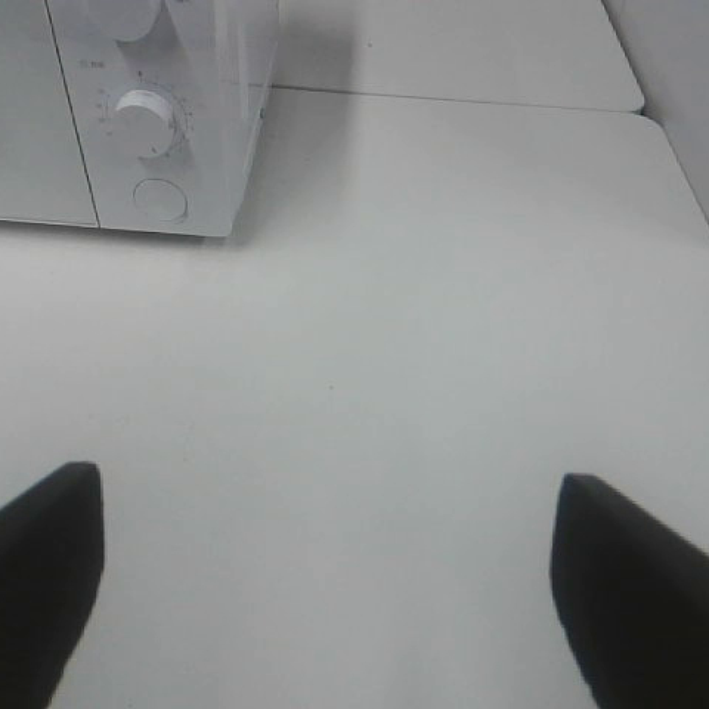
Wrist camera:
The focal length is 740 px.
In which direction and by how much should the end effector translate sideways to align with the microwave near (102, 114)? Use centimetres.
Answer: 13.6cm to the left
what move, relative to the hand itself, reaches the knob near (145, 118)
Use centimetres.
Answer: 10.6cm to the left, then 3.1cm up, then 35.3cm forward
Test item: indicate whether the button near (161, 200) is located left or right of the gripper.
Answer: Left
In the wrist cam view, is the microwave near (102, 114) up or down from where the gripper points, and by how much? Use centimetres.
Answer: 3.2cm up
